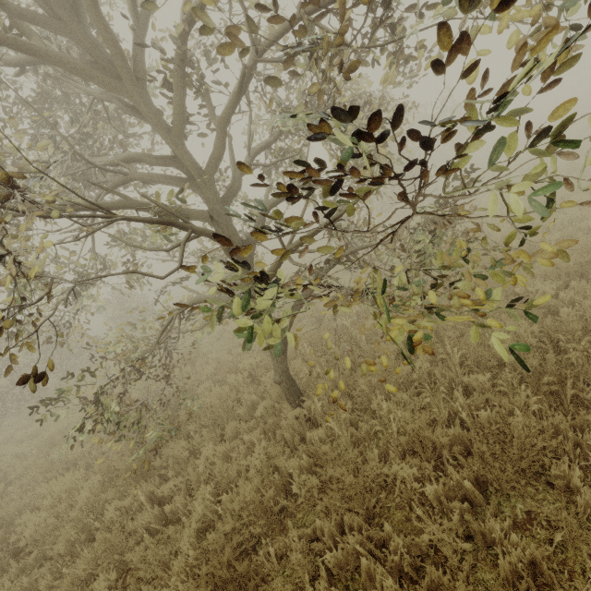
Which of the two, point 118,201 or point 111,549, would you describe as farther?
point 111,549

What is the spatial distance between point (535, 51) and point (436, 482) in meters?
3.88

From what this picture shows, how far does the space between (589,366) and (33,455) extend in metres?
12.3

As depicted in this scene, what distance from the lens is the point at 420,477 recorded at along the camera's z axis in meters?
3.47

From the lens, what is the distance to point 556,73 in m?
1.32

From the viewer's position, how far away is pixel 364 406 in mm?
4953

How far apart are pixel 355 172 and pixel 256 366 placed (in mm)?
6770

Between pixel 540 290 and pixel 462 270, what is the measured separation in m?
2.10

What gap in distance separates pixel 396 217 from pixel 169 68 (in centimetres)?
1353

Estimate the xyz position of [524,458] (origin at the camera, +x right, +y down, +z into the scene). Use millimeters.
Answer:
(2541, 1812, 3285)

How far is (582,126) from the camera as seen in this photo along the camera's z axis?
17781 mm

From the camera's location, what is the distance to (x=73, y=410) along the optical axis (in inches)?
388

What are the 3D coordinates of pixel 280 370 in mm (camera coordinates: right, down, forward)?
(-252, 1243, 4879)

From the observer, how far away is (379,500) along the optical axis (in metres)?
3.46

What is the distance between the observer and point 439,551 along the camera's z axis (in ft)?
9.62

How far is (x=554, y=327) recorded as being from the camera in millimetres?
4254

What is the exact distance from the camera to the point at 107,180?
4547 mm

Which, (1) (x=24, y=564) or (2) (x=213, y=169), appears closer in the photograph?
(2) (x=213, y=169)

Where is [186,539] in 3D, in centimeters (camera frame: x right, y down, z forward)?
(-136, 305, 369)

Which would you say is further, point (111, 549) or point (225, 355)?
point (225, 355)

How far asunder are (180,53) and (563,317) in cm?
607

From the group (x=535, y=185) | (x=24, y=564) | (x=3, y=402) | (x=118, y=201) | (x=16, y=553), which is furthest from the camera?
(x=3, y=402)

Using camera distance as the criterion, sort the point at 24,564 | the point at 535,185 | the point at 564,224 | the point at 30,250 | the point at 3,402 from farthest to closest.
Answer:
the point at 3,402 > the point at 535,185 > the point at 564,224 > the point at 24,564 > the point at 30,250
